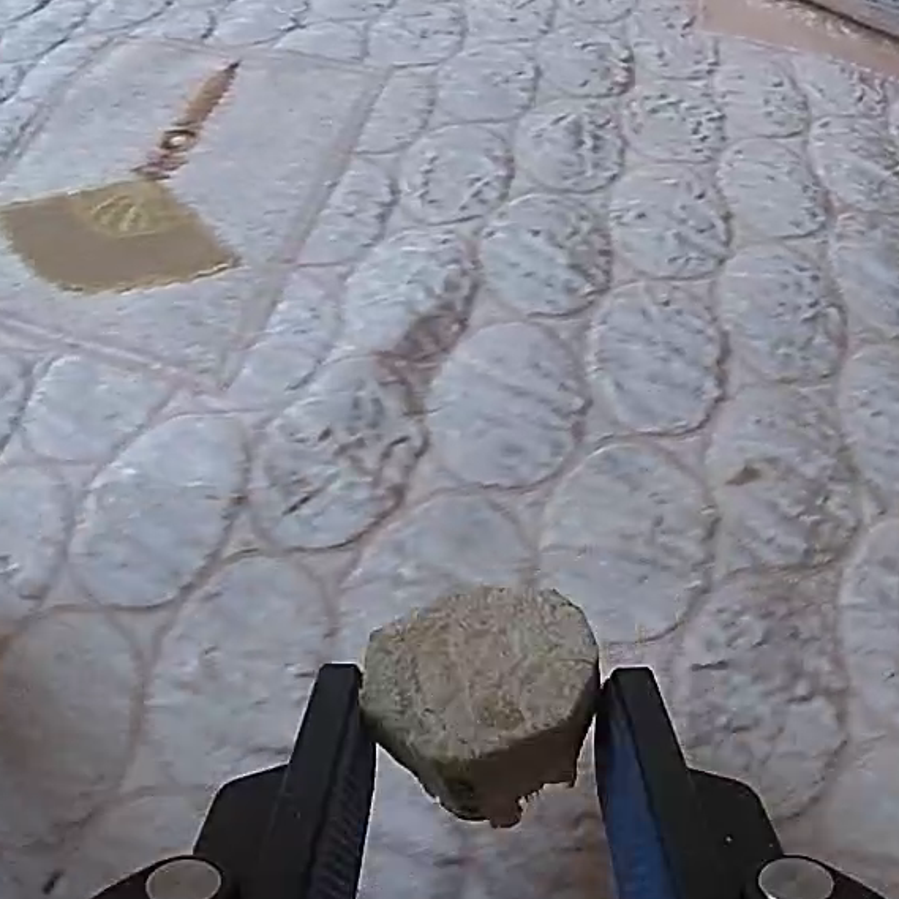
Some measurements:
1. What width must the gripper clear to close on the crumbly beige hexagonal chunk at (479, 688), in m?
0.027 metres.
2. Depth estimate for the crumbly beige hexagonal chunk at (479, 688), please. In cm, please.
11.2 centimetres.
